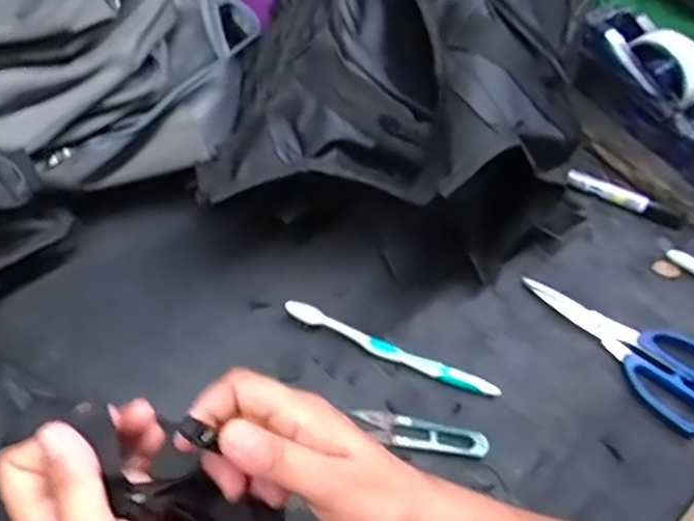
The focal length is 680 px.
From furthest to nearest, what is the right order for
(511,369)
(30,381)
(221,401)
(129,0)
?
(129,0) > (511,369) > (30,381) > (221,401)

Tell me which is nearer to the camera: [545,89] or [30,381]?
[30,381]

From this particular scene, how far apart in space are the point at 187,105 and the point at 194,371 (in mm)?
213

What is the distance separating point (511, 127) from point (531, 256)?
0.19 m

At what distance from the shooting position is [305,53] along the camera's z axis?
0.51m

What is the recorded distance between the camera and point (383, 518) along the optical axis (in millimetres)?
311

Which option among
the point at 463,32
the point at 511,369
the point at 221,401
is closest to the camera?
the point at 221,401

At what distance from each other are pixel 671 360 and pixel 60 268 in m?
0.51

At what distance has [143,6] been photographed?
24.67 inches

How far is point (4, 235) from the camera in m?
0.52

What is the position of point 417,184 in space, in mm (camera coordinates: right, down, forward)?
(52, -56, 499)

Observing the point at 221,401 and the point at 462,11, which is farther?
the point at 462,11

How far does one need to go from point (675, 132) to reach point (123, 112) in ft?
1.64

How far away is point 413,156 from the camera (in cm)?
50.3

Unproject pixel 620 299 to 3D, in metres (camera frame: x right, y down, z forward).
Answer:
(0.239, 0.034, 0.597)

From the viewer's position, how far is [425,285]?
1.933 ft

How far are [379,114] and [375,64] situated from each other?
2.03 inches

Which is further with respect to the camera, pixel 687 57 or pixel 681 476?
pixel 687 57

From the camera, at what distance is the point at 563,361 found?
0.56 m

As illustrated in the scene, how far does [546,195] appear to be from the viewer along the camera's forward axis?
0.57 m

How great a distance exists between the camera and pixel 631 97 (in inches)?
25.87

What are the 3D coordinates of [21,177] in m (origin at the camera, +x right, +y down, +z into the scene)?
(-0.237, -0.060, 0.490)

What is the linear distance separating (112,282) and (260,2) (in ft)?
1.08
